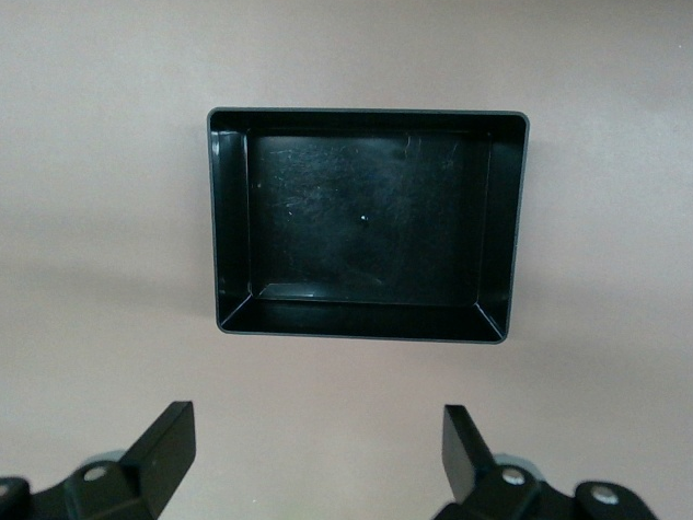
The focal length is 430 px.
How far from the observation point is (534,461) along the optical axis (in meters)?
0.586

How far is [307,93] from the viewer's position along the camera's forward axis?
51.3cm

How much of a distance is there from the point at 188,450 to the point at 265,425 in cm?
49.2

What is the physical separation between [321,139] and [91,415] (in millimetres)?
521

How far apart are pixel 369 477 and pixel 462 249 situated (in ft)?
1.170

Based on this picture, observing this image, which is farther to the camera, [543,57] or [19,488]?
[543,57]

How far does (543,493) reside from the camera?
0.101 meters

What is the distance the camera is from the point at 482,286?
0.533 metres

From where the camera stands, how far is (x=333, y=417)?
0.595 m

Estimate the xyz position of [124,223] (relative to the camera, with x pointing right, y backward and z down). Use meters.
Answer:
(-0.294, -0.562, -0.048)

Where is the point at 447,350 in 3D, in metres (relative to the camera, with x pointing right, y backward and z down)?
(0.135, -0.565, 0.122)

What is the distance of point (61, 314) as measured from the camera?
59.4 cm

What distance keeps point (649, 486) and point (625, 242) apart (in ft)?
1.152

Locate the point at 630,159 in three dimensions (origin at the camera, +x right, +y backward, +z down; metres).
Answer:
(0.341, -0.501, -0.121)

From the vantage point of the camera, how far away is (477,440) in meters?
0.121

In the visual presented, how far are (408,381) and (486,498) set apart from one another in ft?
1.627

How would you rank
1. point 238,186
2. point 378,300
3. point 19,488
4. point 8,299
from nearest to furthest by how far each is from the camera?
point 19,488, point 238,186, point 378,300, point 8,299

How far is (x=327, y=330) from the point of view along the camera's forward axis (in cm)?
48.6

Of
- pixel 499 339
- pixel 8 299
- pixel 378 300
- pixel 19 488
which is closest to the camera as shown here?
pixel 19 488

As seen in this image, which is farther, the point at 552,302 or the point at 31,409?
the point at 31,409

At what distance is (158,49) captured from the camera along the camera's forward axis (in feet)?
1.689

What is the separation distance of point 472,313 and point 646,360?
9.67 inches

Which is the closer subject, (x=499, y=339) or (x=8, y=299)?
(x=499, y=339)
